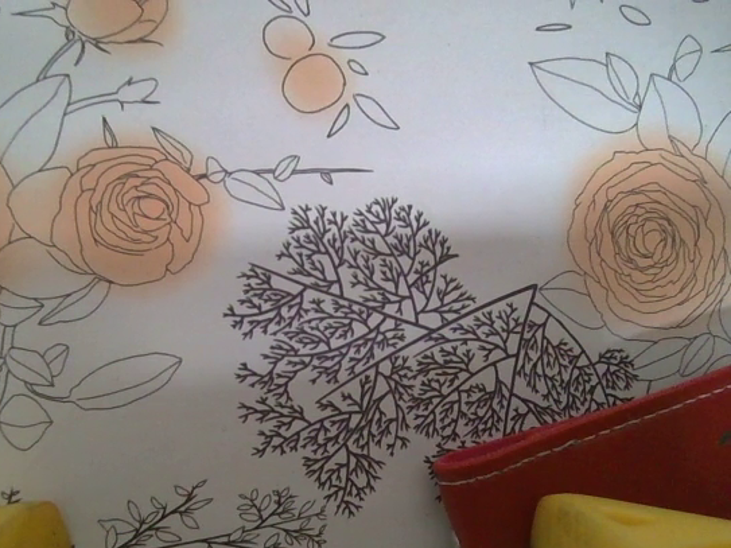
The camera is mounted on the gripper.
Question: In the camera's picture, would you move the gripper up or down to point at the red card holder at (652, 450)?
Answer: up

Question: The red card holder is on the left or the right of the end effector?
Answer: right

